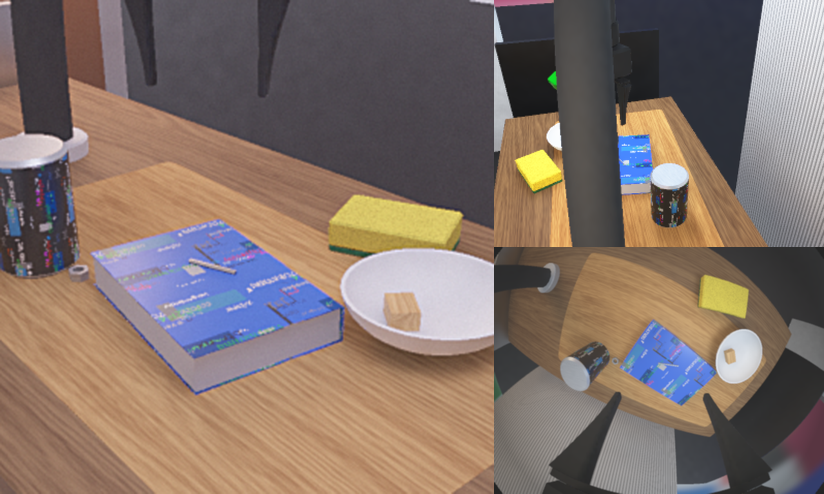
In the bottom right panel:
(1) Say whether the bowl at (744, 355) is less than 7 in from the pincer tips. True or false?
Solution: false
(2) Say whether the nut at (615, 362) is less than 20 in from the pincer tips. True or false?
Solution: true
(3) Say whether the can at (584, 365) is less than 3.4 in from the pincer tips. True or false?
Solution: false
